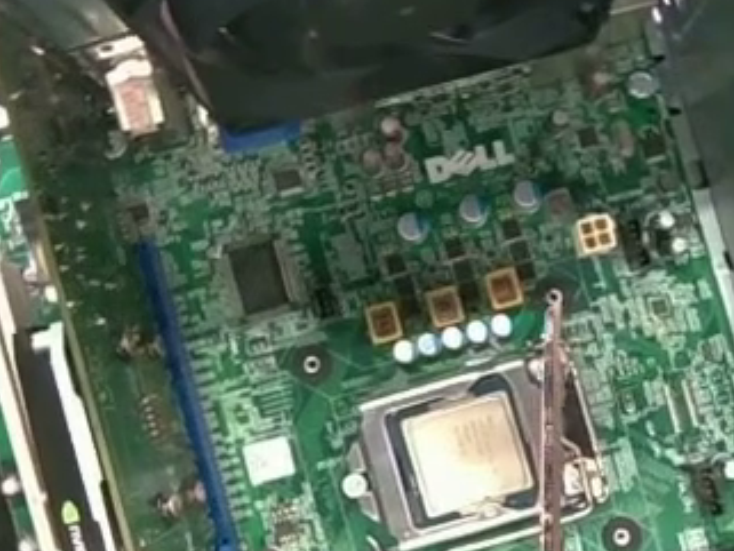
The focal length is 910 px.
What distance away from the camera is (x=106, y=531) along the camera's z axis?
20.3 cm

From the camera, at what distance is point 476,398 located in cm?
26.4

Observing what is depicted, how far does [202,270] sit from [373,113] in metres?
0.07

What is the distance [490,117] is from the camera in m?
0.28

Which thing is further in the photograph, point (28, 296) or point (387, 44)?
point (28, 296)

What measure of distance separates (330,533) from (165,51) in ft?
0.50

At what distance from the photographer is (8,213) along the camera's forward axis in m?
0.29

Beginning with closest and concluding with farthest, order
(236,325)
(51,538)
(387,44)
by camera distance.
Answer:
(387,44)
(51,538)
(236,325)

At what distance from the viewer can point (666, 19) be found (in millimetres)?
279

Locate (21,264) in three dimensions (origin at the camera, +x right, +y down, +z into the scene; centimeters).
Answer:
(-10.1, -0.3, 28.4)

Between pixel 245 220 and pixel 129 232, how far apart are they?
3.3 centimetres

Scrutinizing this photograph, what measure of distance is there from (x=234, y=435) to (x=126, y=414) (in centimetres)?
5.8

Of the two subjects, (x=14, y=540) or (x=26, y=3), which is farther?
(x=14, y=540)

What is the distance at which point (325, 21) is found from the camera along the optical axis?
0.18m

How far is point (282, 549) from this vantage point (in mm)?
269

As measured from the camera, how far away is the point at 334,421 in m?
0.27

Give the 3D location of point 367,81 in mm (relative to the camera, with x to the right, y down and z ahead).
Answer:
(1, -47, 226)

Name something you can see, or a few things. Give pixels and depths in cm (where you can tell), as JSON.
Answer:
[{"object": "green motherboard", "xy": [321, 355], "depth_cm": 27.5}, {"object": "ram", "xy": [554, 472]}, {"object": "graphics card", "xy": [78, 515], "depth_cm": 20.4}, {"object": "CPU socket", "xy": [460, 453], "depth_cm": 26.3}]
